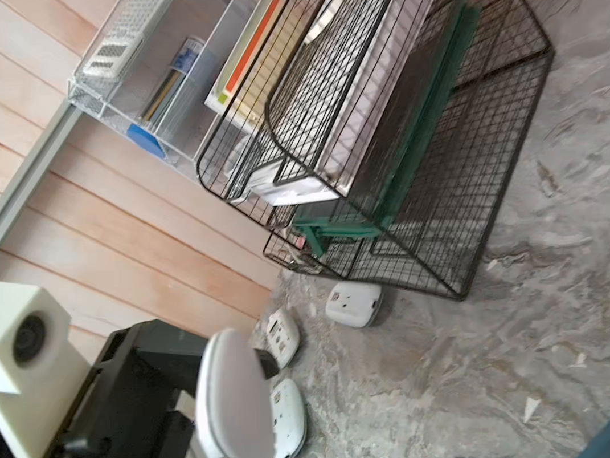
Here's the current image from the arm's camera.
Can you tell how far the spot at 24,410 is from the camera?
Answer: 0.18 m.
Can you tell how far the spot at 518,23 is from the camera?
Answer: 0.48 m.
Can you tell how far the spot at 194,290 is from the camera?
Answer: 0.77 m.
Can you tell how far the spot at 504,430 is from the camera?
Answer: 0.27 m.
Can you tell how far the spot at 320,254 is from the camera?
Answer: 0.46 m.
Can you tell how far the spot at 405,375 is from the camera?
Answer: 0.38 m.
